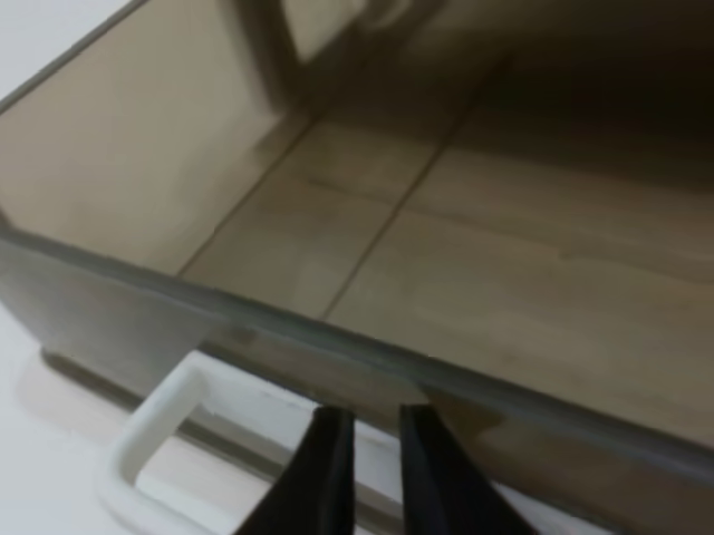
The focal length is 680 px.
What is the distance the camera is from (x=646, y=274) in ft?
0.780

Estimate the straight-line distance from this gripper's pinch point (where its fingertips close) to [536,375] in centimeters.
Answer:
11.5

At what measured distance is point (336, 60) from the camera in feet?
1.128

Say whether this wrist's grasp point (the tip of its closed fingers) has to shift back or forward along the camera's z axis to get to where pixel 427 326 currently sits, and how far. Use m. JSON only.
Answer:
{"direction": "forward", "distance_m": 0.123}

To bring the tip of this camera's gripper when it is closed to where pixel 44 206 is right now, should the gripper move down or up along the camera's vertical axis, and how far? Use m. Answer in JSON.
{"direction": "up", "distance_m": 0.052}

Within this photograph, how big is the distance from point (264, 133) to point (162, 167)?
0.060 meters

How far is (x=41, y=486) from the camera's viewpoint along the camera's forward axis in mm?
228

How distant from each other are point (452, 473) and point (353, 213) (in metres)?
0.206

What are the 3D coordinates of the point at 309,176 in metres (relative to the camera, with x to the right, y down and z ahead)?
(-0.023, -0.042, 0.311)

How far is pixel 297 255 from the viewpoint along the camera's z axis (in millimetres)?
281

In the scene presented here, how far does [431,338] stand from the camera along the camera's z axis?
0.784 feet

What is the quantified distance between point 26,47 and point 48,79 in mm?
227

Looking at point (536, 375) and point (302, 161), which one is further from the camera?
point (302, 161)

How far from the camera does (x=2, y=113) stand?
0.726ft

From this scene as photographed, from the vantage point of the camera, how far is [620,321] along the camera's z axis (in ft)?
0.746

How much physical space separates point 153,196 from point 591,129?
18.7cm

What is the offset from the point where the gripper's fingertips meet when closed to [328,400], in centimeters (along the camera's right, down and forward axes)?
(-0.9, -0.3, 2.0)

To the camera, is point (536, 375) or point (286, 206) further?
point (286, 206)

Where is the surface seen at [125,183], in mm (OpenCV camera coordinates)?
(-91, -33, 267)

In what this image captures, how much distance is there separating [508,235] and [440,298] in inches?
1.55

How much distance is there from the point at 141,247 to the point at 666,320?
19.9 centimetres

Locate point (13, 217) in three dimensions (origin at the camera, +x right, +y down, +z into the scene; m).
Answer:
(-0.117, -0.017, 0.233)

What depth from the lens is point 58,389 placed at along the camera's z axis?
0.253 m

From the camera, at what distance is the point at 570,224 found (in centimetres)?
26.1
